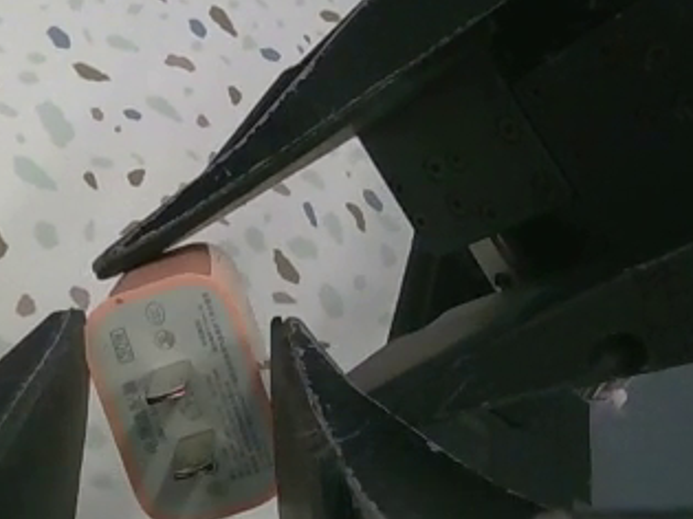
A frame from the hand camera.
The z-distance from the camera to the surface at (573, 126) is 17.2 cm.
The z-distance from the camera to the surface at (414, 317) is 44.9 cm.
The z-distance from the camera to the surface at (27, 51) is 39.9 cm.
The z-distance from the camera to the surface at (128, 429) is 14.3 cm.
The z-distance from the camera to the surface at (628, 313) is 15.7 cm.
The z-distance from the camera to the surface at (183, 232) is 16.6 cm.
